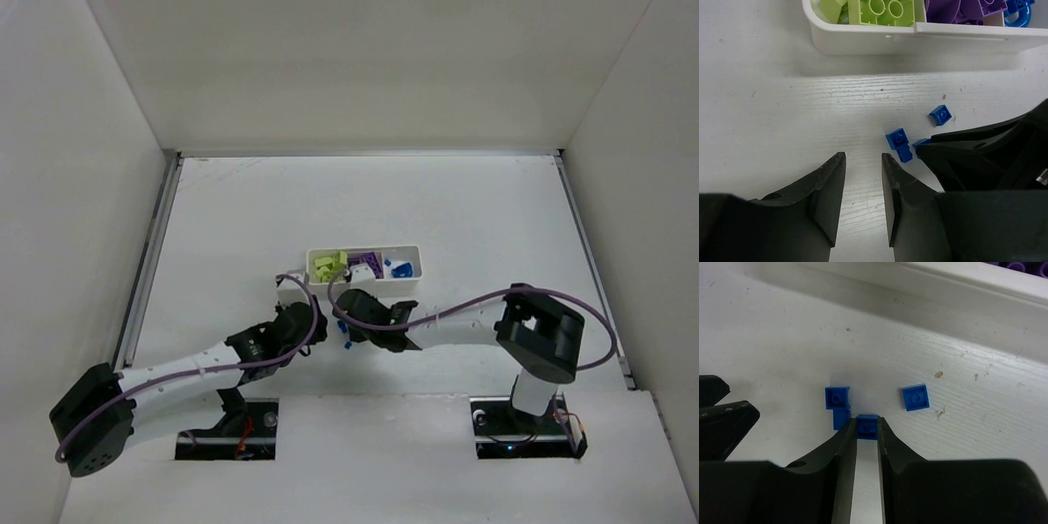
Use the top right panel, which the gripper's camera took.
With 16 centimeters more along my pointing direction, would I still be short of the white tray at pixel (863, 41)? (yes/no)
No
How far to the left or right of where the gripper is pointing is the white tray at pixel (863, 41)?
Left by 0.2 centimeters
